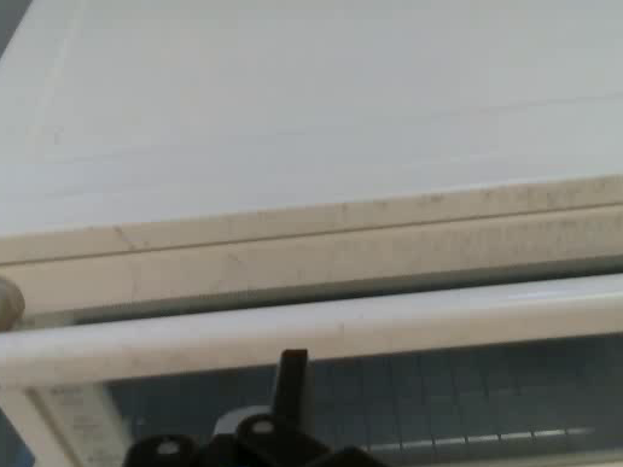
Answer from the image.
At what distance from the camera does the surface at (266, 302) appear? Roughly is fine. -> 34 centimetres
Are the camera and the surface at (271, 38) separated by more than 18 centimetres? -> yep
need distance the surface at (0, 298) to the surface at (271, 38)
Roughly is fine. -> 20 centimetres
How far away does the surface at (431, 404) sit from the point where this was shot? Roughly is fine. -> 54 centimetres
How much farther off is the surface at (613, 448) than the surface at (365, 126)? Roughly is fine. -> 15 centimetres
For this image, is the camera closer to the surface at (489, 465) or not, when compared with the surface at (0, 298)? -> nope
